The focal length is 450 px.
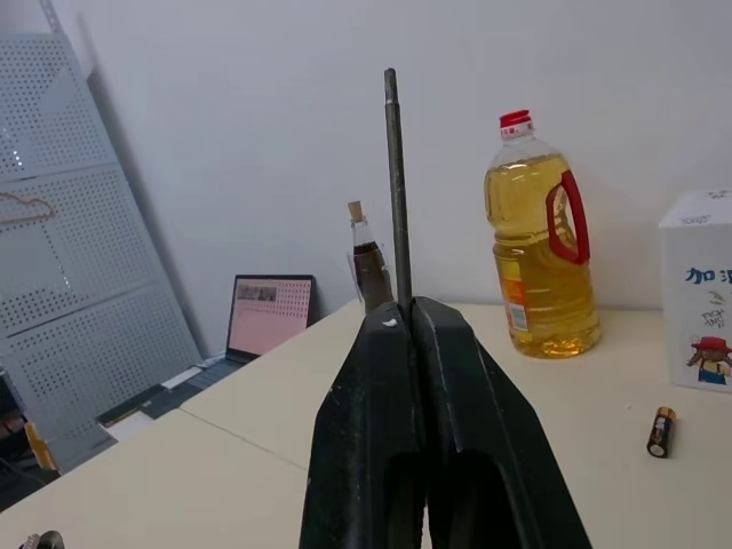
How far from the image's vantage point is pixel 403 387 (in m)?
0.067

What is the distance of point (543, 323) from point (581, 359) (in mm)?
56

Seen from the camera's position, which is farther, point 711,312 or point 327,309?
point 327,309

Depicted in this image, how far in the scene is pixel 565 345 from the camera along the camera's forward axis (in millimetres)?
494

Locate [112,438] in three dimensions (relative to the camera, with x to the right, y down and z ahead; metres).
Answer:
(-0.600, 0.396, 1.078)

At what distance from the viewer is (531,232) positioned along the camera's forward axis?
0.477 meters

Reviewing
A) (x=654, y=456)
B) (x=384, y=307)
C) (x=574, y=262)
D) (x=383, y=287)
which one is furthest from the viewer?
(x=383, y=287)

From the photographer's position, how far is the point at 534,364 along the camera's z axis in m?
0.502

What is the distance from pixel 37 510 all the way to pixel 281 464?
298mm

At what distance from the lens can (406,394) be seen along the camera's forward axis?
65 millimetres

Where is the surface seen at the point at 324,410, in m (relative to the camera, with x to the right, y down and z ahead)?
(-0.006, 0.021, 0.068)

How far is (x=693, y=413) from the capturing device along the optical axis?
364mm

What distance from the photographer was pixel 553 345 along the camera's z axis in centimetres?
49.8

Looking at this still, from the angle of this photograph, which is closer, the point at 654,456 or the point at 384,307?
the point at 384,307

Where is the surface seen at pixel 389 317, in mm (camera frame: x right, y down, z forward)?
(5, 8, 86)

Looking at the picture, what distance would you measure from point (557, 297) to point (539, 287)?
0.022 m

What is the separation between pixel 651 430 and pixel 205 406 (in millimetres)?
540

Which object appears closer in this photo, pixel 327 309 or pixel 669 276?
pixel 669 276

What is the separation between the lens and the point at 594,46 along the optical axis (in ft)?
1.577

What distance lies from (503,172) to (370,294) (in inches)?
12.06

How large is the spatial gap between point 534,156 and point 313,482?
467 mm

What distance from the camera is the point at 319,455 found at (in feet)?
0.203

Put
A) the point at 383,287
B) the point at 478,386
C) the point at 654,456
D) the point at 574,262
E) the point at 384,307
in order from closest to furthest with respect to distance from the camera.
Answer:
the point at 478,386, the point at 384,307, the point at 654,456, the point at 574,262, the point at 383,287
